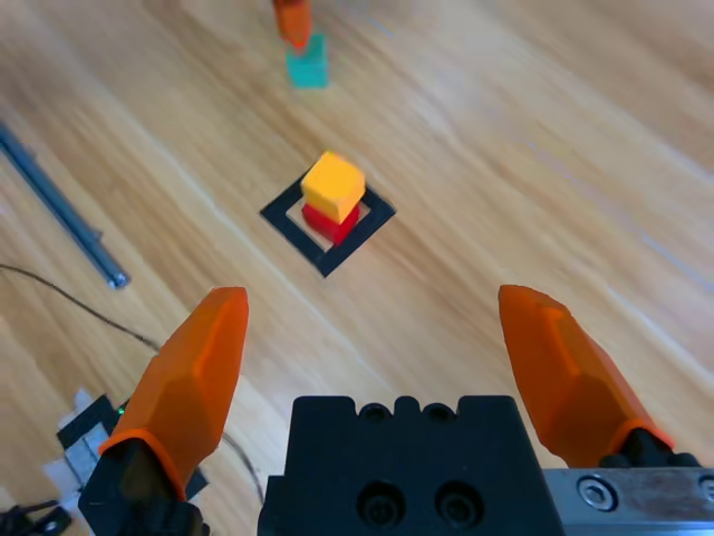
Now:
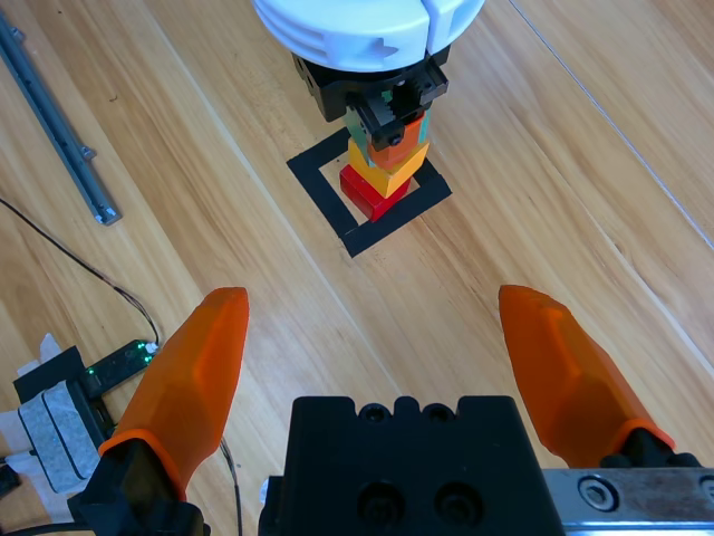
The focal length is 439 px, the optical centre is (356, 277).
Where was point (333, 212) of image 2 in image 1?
[303, 245]
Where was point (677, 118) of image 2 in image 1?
[567, 121]
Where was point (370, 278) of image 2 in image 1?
[343, 292]
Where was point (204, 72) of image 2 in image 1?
[182, 155]
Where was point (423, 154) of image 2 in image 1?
[363, 180]
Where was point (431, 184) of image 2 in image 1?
[378, 207]
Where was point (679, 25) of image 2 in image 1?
[552, 52]
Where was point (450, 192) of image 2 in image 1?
[395, 211]
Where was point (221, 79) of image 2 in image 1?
[197, 158]
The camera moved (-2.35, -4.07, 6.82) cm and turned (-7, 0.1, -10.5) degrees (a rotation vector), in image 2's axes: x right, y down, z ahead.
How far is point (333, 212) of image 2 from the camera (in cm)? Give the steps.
Same point in image 1: (303, 245)
Lens distortion: small
Without the rotation = (303, 245) rotated by (7, -0.1, 10.5) degrees = (313, 181)
Parallax in y = 181 - 212 = -31 px
Pixels from centre = 181 - 277 = -96 px
Depth = (focal length * move down - pixels from centre * move ahead) / parallax = (439 * (-4.07) - (-96) * 6.82) / (-31) = (-1786.73 - (-654.72)) / (-31) = -1132.01 / (-31) = 36.5 cm
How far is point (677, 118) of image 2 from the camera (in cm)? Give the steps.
Same point in image 1: (567, 121)
Lens distortion: small
Without the rotation = (567, 121) rotated by (7, -0.1, 10.5) degrees = (607, 102)
Parallax in x = 607 - 677 = -70 px
Pixels from centre = 607 - 356 = 251 px
Depth = (focal length * move right - pixels from centre * move ahead) / parallax = (439 * (-2.35) - 251 * 6.82) / (-70) = (-1031.65 - 1711.82) / (-70) = -2743.47 / (-70) = 39.2 cm
